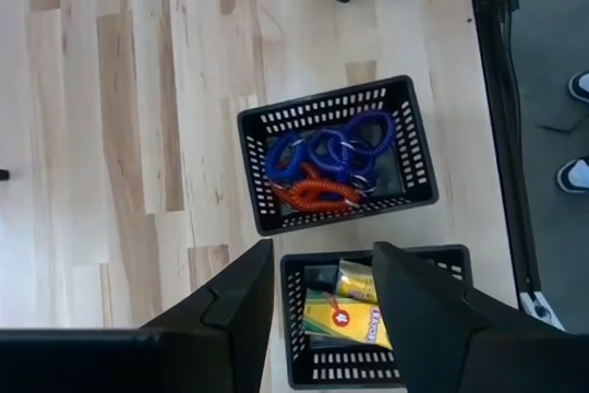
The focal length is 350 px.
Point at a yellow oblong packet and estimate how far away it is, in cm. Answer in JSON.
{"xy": [341, 317], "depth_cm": 31.6}
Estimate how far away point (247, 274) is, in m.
0.08
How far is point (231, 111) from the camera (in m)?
0.38
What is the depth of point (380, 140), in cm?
36.2
